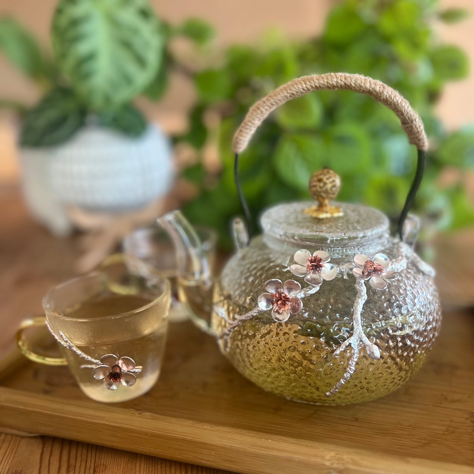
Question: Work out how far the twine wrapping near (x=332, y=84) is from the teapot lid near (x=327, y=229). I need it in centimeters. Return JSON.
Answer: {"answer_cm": 8.5}

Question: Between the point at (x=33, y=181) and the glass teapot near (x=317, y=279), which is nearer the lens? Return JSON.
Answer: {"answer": "glass teapot near (x=317, y=279)"}

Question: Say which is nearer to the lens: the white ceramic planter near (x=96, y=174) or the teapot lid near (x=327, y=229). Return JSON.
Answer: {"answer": "teapot lid"}

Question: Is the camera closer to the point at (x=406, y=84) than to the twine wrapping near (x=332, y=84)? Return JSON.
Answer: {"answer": false}

